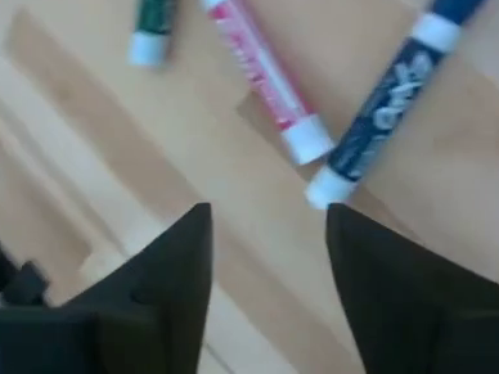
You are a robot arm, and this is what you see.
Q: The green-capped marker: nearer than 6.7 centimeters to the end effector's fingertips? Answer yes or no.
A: No
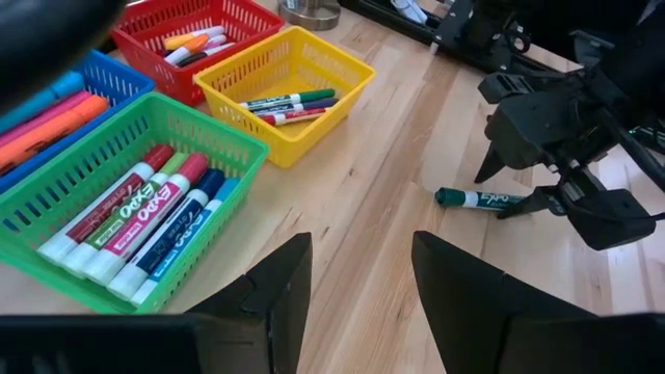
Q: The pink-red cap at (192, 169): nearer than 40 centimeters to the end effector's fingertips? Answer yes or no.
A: Yes
